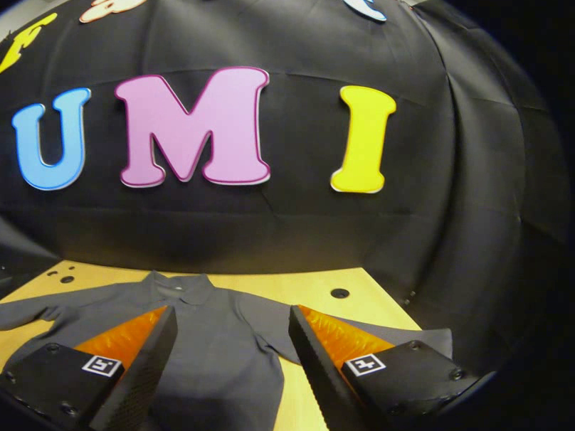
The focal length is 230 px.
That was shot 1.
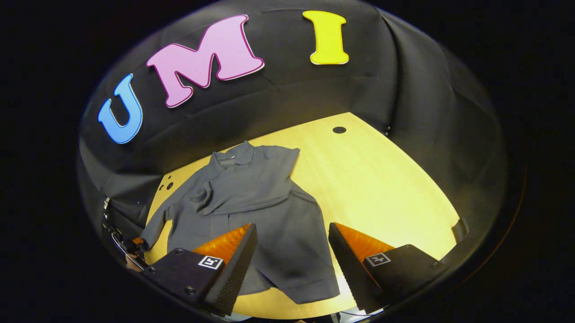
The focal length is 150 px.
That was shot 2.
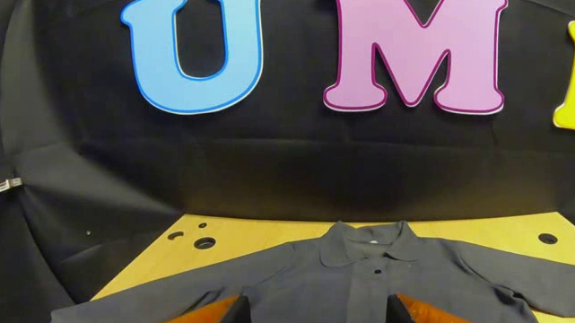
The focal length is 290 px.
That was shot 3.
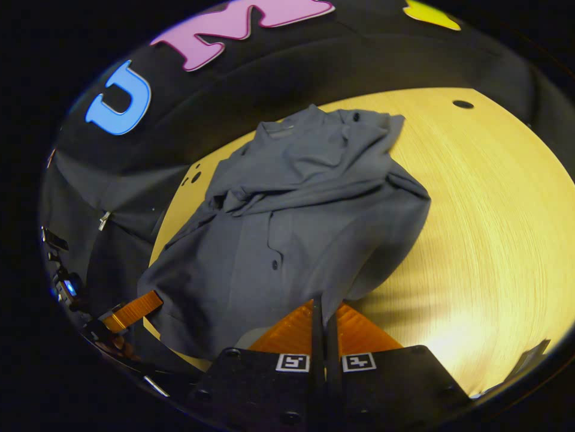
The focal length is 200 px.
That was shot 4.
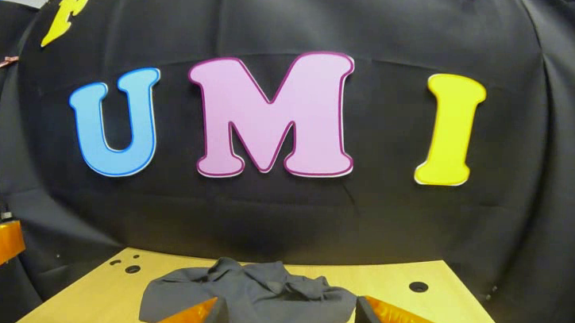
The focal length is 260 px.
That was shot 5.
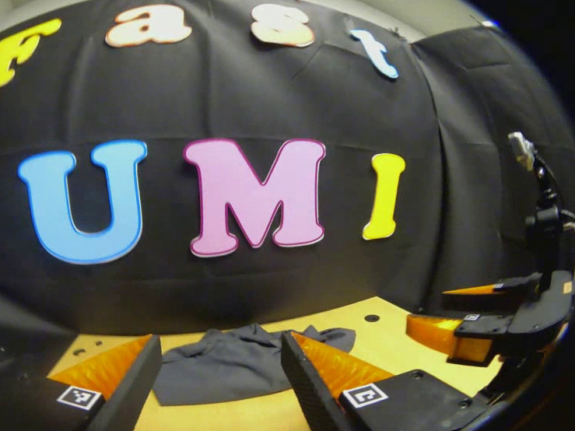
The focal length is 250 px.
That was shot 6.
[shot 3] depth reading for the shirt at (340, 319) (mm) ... 379
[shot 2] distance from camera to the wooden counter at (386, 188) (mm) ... 316
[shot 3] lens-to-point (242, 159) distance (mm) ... 625
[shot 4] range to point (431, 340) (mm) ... 116
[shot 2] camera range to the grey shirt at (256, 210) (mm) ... 366
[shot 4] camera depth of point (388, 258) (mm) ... 185
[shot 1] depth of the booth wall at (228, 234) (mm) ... 606
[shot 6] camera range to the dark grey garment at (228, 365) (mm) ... 504
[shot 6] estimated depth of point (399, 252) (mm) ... 861
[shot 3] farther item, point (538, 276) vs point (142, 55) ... point (142, 55)
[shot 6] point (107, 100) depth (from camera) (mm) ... 420
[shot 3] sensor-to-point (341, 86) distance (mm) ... 504
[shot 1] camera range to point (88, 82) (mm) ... 311
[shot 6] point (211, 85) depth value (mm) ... 522
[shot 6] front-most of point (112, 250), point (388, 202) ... point (112, 250)
